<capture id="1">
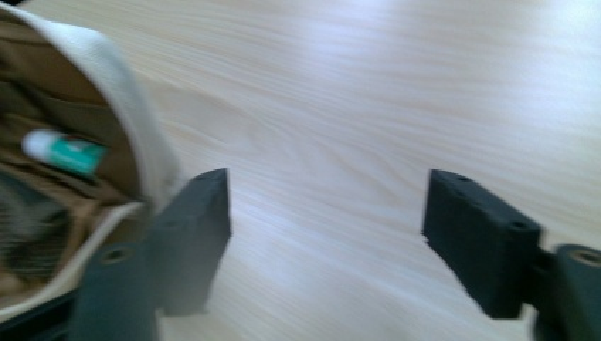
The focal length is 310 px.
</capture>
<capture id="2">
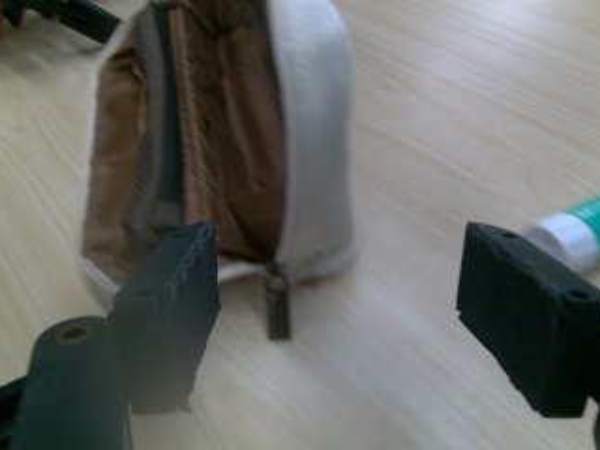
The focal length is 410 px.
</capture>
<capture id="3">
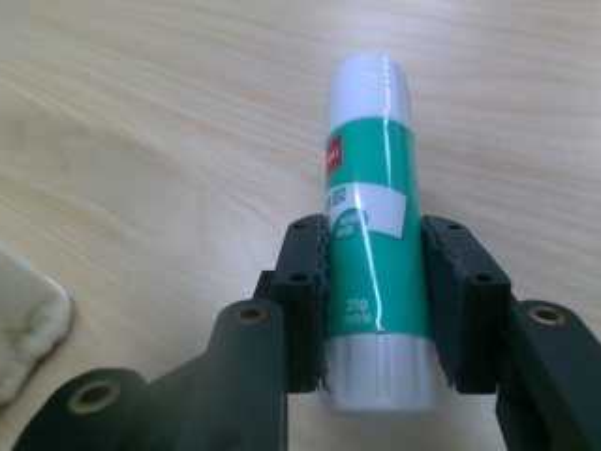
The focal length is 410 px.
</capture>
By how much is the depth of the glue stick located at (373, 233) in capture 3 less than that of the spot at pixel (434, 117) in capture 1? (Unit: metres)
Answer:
0.122
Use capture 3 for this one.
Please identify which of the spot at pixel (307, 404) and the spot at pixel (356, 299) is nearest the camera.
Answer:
spot at pixel (356, 299)
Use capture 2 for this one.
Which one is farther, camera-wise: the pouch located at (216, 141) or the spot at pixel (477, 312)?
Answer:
pouch located at (216, 141)
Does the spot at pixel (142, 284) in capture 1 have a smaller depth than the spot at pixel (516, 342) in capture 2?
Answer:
Yes.
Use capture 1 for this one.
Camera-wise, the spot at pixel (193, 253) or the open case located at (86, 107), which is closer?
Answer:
spot at pixel (193, 253)
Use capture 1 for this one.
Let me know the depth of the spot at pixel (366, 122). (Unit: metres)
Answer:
0.221
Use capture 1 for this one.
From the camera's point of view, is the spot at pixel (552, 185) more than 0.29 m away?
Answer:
No.
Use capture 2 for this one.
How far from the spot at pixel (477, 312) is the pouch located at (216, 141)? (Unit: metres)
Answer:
0.126
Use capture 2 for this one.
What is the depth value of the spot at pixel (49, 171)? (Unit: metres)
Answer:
0.244
